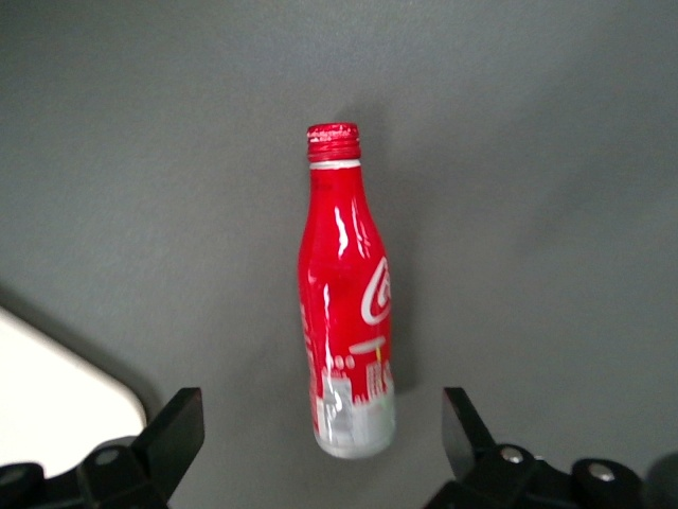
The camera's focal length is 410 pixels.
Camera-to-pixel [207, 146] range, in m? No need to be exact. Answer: 0.24 metres.
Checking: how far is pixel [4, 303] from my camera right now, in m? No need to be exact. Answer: 0.26 metres.
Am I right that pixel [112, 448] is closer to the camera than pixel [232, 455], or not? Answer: Yep.
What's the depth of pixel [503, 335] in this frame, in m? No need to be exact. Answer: 0.27 metres.
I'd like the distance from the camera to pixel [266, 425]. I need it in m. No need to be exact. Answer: 0.28 metres.
